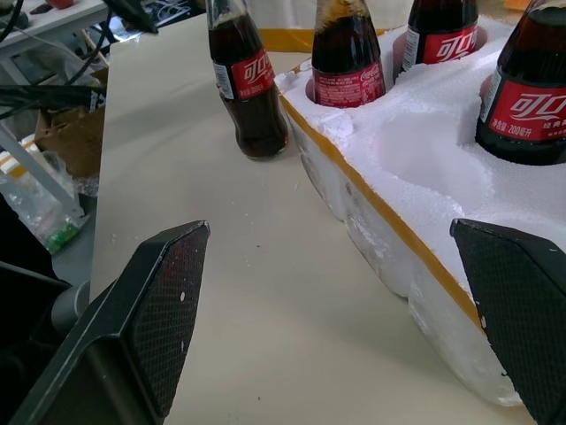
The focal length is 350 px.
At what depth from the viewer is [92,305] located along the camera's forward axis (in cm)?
6.1

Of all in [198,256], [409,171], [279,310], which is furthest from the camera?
[279,310]

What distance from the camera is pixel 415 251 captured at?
0.166 metres

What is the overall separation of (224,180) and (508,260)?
0.310 m

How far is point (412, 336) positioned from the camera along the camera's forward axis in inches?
8.64

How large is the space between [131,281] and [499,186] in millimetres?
201

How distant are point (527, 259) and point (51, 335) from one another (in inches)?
18.42

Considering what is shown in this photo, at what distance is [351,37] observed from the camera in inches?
9.00

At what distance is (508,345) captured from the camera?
0.248ft

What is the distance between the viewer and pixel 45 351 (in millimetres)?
368

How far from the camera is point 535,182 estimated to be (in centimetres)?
19.4

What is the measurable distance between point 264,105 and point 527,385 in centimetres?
30.5

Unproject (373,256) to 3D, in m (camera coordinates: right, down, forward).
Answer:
(0.063, 0.030, 0.234)

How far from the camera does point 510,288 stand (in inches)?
2.96

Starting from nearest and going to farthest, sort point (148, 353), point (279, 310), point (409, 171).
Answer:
point (148, 353) < point (409, 171) < point (279, 310)

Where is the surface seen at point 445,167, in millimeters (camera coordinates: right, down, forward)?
(102, -26, 213)

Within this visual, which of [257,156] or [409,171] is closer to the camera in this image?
[409,171]

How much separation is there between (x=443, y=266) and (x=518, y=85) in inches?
4.64

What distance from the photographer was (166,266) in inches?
2.79

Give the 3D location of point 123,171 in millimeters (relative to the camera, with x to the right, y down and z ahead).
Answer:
(-189, -48, 420)

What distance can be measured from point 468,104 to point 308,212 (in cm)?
14.6

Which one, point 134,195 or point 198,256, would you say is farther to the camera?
point 134,195
